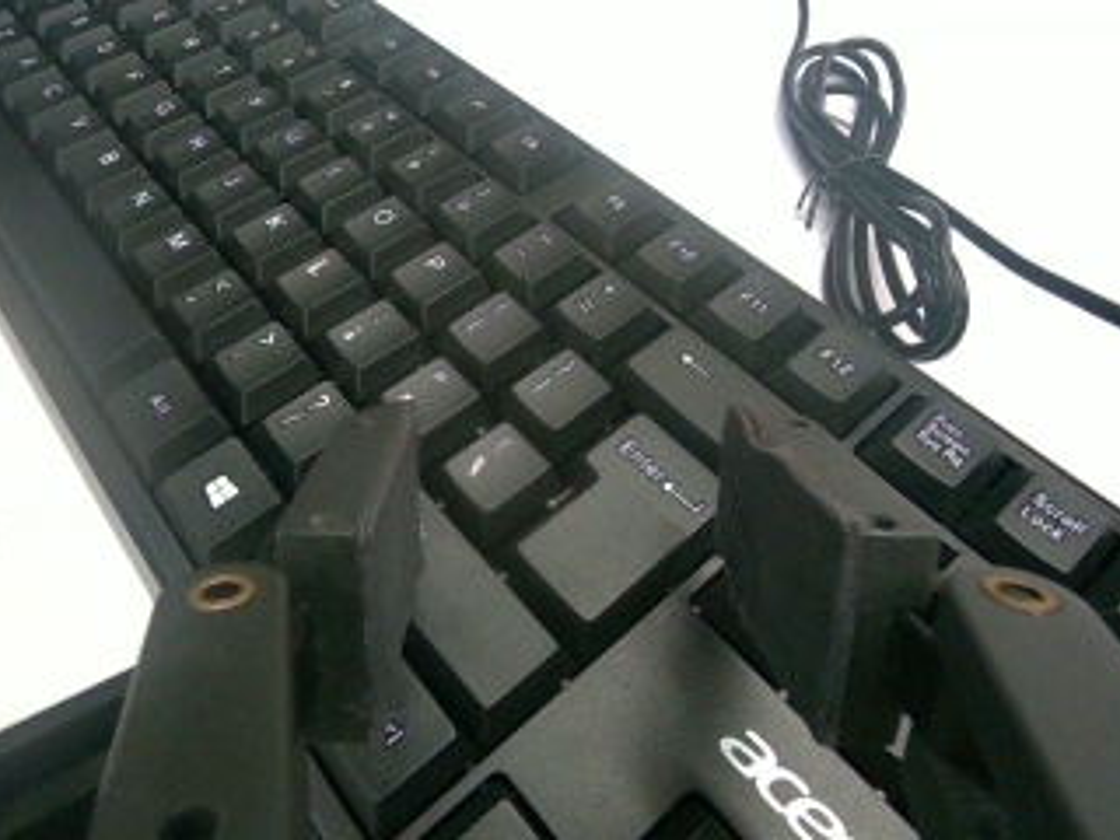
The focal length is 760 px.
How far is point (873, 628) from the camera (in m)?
0.068
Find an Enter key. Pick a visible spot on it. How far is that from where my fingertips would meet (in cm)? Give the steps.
Where the fingertips would meet: at (563, 463), depth ≈ 11.2 cm
Enter key: at (614, 551), depth ≈ 11.9 cm
Forward = object depth - fingertip depth = 11.9 - 11.2 = 0.7 cm
Right of the fingertips ≈ 0.9 cm
Down from the fingertips ≈ 1.4 cm
Total distance = √(forward² + right² + down²) = √(0.7² + 0.9² + 1.4²) = 1.8 cm
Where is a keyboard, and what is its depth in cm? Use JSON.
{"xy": [288, 232], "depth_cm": 16.2}
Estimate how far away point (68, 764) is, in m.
0.061
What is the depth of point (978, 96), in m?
0.225
